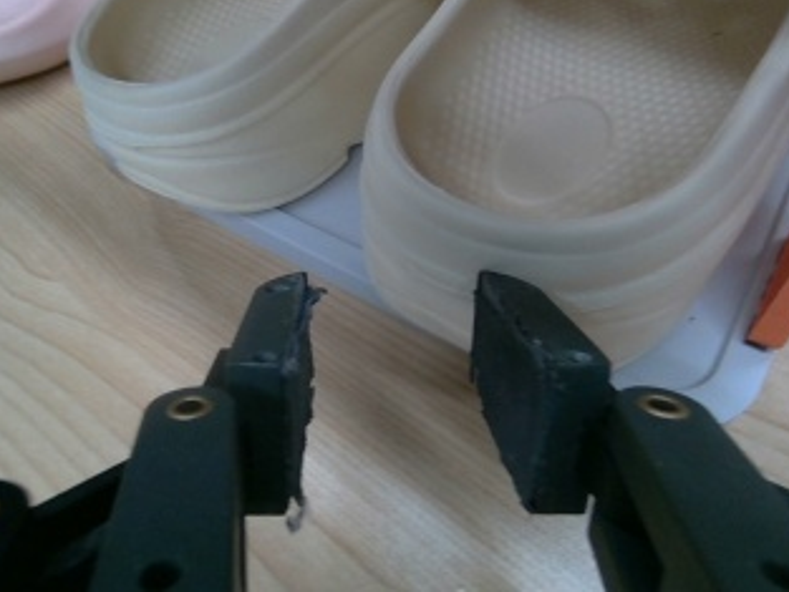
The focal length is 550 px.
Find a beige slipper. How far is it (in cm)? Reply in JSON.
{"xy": [560, 139], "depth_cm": 13.6}
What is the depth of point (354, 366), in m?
0.158
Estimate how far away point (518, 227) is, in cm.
9.8
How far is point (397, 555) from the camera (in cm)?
13.0
